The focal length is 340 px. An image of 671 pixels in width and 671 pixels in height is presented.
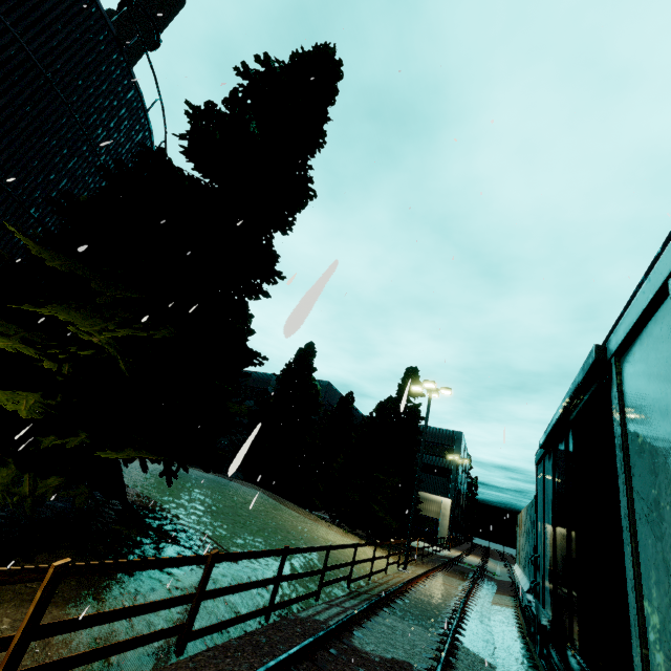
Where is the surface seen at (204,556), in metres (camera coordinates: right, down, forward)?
(-2.16, 3.66, 5.56)

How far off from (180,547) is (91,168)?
1187 cm

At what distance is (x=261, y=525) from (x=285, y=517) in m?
4.58

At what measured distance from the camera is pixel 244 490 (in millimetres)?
20672

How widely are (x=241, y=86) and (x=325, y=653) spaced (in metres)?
15.3

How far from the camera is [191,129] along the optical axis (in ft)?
34.8

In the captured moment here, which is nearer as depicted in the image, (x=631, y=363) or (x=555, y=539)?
(x=631, y=363)

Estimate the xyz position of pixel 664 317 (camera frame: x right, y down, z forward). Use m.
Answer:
(2.46, -0.14, 2.51)

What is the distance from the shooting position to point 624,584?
7.26 m

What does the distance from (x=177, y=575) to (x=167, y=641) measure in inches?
59.8

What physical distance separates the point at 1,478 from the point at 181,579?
3593 mm

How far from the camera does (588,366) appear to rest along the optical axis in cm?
379

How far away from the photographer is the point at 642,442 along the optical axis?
2742 mm

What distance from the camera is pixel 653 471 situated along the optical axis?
99.1 inches

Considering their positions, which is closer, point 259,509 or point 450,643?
point 450,643

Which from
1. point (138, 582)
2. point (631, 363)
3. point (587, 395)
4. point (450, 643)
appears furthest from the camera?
point (450, 643)

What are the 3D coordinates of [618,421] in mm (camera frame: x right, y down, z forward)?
(2660, 814, 3158)

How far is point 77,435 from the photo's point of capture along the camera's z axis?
6.00 meters

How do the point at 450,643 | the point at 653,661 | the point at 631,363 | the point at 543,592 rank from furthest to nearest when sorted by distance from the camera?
the point at 450,643, the point at 543,592, the point at 631,363, the point at 653,661

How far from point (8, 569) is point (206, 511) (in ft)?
32.6

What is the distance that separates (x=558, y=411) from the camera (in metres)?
5.43

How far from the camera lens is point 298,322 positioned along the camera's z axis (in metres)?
0.60
